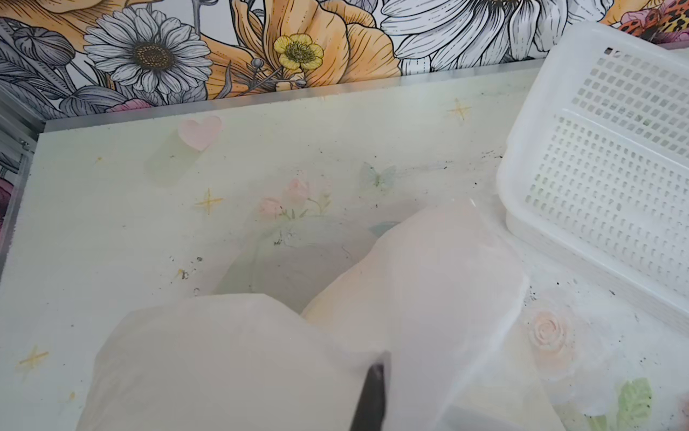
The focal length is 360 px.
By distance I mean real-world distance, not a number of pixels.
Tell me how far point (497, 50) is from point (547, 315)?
1.134 ft

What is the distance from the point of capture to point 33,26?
402 millimetres

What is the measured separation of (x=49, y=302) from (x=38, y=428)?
105 mm

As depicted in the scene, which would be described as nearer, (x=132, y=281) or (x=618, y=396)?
(x=618, y=396)

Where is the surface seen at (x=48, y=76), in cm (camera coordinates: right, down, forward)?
(-34.5, -15.5, 46.3)

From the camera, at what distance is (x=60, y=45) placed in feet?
1.398

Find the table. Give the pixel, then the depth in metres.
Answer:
(108,204), 0.448 metres

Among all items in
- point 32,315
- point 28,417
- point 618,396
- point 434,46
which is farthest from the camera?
point 434,46

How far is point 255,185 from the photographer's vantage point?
445mm

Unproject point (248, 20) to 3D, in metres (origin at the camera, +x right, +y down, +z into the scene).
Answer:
(-0.107, -0.210, 0.416)

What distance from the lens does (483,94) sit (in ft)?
1.548

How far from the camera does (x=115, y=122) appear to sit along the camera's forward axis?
20.09 inches

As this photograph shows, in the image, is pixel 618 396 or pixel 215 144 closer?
pixel 618 396

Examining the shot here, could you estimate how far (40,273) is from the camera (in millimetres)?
424

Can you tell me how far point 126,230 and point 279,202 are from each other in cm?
16.5

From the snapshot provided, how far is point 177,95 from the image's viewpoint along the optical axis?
0.510 m

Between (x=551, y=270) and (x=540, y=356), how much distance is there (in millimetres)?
86

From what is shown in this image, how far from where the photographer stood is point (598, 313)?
14.21 inches
